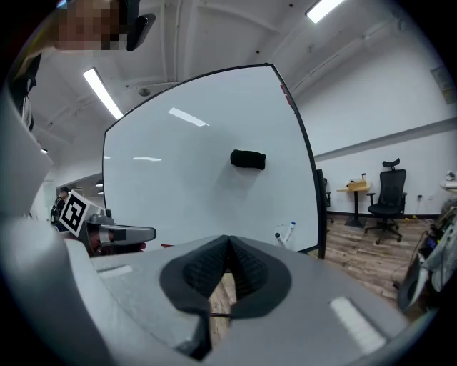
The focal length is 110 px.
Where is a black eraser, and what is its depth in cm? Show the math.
Location: (248, 159)
Endpoints: (230, 158), (265, 161)
Span in the image = √((265 − 230)² + (161 − 158)²) = 35 px
Actual span ≈ 11.9 cm
Depth = focal length × actual span / span in the image = 110 × 11.9 / 35 = 37.4 cm
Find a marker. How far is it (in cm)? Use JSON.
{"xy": [290, 229], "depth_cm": 36.3}
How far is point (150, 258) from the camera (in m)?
0.05
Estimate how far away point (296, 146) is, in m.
0.36
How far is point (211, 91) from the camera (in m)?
0.40
